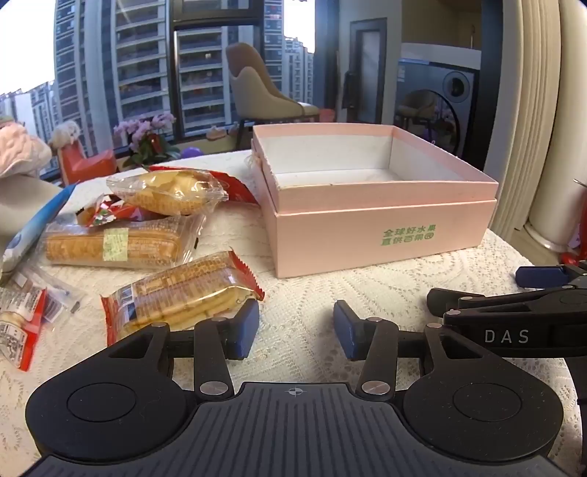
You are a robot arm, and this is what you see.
### What's the length of the vector from point (336, 206) to the pink box at (382, 235) in centimeters? Roughly is fine. Digits only.
4

### So how far away from us is the pink box at (382, 235) in this picture in centimeters? Roughly is fine. Digits only.
18

### Which of point (239, 39) and point (150, 187) is the camera farther from?
point (239, 39)

### Give me the depth of point (241, 87). Report lengths in centimeters. Roughly is fine. Digits only.
143

